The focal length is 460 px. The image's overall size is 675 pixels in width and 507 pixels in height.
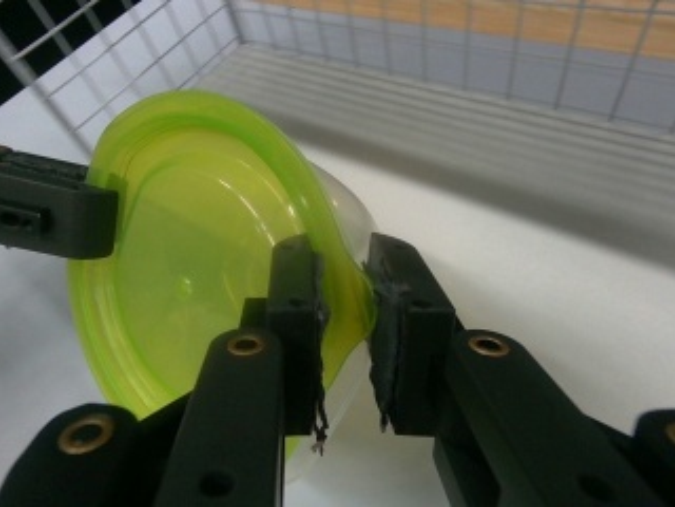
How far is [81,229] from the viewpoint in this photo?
134mm

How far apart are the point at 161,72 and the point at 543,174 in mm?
314

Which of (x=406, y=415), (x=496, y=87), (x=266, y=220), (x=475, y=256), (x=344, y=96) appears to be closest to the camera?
(x=406, y=415)

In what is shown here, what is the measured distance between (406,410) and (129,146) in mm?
107

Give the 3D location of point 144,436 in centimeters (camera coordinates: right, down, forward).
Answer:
(-2.5, 2.4, 5.8)

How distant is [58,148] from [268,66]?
18.2 cm

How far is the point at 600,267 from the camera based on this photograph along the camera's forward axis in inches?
7.75

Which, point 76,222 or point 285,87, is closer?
point 76,222

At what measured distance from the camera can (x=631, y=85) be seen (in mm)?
236

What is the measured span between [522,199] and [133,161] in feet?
0.563

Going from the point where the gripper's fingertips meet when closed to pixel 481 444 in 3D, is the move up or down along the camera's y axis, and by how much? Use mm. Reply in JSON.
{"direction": "down", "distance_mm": 19}

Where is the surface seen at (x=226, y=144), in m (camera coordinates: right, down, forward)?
(-0.030, -0.029, 0.120)

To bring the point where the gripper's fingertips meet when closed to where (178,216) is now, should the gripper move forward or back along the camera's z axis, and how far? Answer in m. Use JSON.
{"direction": "forward", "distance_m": 0.019}

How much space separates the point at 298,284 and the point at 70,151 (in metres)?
0.339

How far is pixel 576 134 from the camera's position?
23.9 cm

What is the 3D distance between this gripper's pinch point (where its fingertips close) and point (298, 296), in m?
0.035

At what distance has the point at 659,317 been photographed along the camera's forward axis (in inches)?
7.12

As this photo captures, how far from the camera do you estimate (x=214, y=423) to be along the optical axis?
0.176ft

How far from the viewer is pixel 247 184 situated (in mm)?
119

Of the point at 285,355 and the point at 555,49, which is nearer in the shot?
the point at 285,355

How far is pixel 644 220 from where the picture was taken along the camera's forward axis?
0.205 meters

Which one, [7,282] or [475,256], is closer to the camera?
[475,256]

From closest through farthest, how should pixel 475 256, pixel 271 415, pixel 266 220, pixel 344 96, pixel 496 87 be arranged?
pixel 271 415 < pixel 266 220 < pixel 475 256 < pixel 496 87 < pixel 344 96

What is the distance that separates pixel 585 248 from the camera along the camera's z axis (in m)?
0.202

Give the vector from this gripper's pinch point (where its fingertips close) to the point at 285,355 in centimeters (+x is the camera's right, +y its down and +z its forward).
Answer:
(-0.7, 1.1, -3.7)

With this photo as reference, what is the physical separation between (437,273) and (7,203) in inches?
6.51

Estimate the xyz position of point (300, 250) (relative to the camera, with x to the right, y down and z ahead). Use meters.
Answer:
(-0.008, -0.001, 0.096)
